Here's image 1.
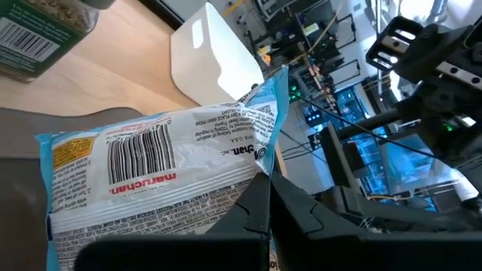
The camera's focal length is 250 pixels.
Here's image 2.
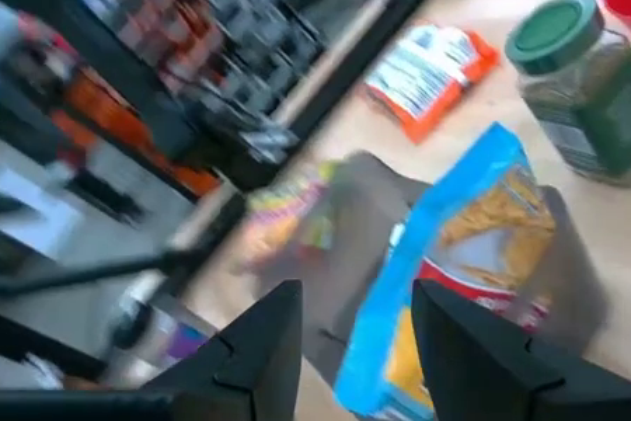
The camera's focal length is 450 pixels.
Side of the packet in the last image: right.
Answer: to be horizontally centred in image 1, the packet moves right.
